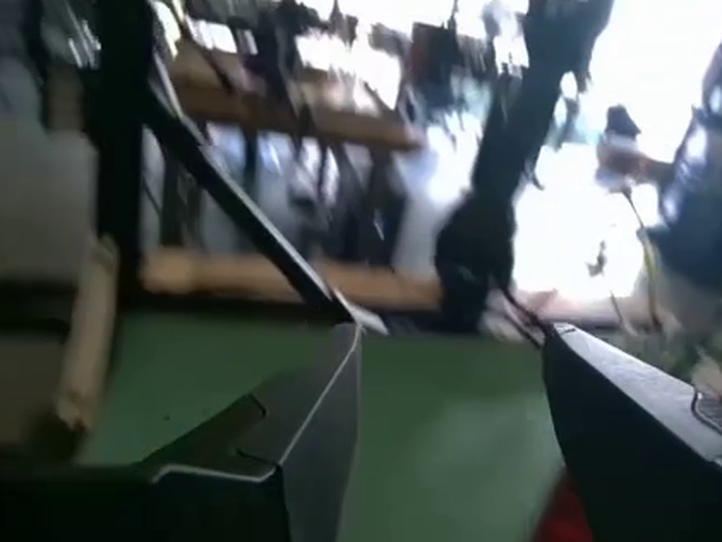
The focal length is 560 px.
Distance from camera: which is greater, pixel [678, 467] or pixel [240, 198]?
Pixel [240, 198]
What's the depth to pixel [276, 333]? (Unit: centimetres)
58.7 cm
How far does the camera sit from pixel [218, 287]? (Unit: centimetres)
62.6 cm
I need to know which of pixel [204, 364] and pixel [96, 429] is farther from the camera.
Pixel [204, 364]
